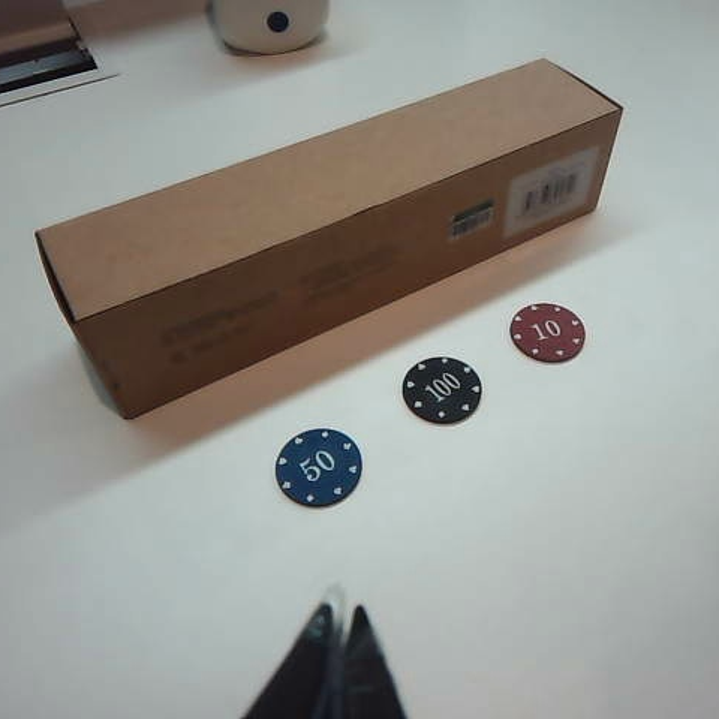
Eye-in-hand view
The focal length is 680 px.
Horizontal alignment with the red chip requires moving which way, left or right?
From what I can see, right.
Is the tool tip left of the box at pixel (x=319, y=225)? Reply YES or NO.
NO
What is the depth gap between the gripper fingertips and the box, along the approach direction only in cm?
The box: 22.8 cm.
